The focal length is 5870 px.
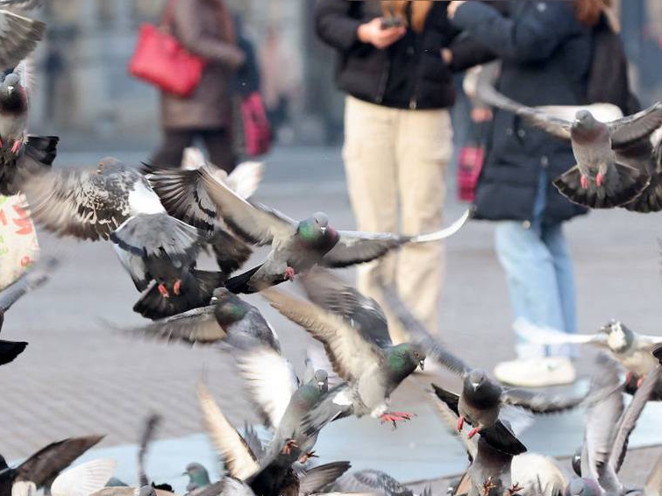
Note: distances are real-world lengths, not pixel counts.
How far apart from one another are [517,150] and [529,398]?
776 cm

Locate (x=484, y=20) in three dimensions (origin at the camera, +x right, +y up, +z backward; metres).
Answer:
(0.60, 0.90, -23.14)

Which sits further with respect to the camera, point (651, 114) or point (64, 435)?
point (64, 435)

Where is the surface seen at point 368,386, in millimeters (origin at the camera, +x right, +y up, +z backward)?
(97, -354, -15056)

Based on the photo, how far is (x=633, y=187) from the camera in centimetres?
1591

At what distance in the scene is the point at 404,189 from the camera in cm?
2396

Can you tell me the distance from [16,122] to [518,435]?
7.06m

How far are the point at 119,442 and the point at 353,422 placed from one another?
1.70 metres

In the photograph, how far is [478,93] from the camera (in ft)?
62.8

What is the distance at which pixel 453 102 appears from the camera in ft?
81.0

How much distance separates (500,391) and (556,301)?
31.0 feet

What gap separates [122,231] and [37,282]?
34.3 inches

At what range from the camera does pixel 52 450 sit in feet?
56.3

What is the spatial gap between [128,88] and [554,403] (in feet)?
202

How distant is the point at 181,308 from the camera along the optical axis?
14.9m

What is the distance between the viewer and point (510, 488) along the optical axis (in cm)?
1499

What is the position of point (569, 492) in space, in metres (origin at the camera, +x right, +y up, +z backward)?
(0.64, -0.65, -15.74)

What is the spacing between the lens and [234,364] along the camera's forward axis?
1576 centimetres

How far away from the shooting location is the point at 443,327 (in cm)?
2874
